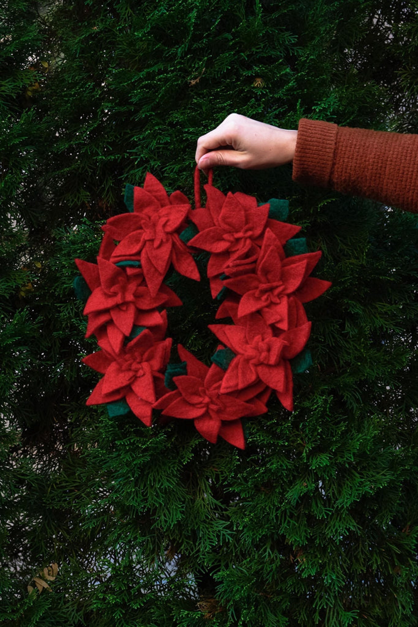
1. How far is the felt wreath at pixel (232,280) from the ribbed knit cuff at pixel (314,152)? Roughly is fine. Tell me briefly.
The distance is about 18 cm.
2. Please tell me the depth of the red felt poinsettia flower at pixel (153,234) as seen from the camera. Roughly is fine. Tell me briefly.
Maybe 117 cm.
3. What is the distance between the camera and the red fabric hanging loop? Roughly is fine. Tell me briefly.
Close to 120 cm.
